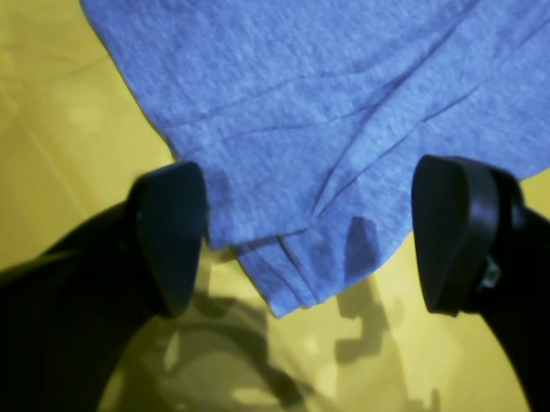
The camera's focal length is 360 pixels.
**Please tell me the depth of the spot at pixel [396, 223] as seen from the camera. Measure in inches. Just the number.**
7.0

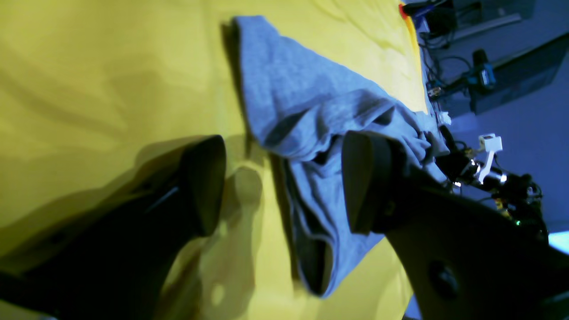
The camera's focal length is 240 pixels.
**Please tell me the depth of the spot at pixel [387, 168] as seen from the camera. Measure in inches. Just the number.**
3.0

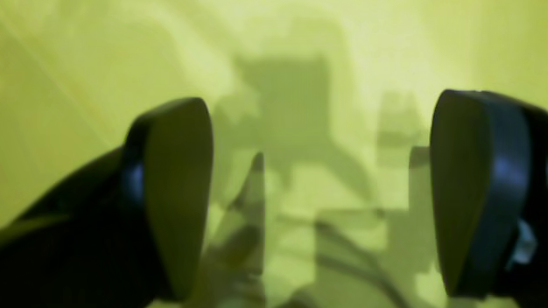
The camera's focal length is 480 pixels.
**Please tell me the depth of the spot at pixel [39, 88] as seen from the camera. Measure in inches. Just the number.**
8.5

